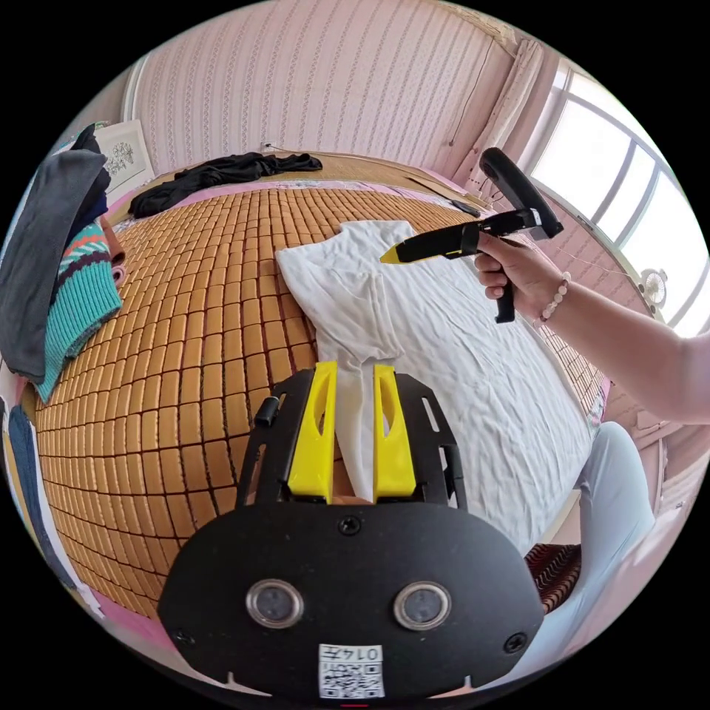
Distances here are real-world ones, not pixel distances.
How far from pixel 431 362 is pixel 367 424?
0.360 ft

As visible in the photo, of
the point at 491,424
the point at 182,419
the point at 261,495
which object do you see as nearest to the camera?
the point at 261,495

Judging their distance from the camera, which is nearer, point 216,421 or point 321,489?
point 321,489

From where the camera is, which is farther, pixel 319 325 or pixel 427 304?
pixel 427 304

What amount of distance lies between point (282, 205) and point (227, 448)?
1.636ft

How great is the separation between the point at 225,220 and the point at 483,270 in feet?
1.571

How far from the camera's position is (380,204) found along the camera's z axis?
488mm

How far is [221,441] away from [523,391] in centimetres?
37.3

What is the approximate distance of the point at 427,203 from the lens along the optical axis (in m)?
0.616

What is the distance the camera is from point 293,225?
33.6 cm

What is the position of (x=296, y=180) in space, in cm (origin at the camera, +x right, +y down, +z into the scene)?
(-20.7, -61.2, 52.3)

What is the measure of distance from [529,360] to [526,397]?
8.5 cm

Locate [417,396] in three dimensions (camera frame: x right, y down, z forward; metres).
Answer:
(0.029, 0.016, 0.097)

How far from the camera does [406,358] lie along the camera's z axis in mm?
231

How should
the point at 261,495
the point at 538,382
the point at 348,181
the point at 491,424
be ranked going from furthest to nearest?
the point at 348,181 > the point at 538,382 > the point at 491,424 > the point at 261,495

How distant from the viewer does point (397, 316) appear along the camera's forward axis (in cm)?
26.2

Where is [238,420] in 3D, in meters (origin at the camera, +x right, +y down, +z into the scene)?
(-0.104, 0.050, 0.161)

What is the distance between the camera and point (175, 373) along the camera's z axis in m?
0.164

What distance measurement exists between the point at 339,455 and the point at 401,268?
298mm

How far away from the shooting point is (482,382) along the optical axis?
23.7cm

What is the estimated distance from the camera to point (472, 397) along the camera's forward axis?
0.730ft

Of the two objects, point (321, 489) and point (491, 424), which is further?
point (491, 424)

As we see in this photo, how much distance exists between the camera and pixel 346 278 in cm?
28.0
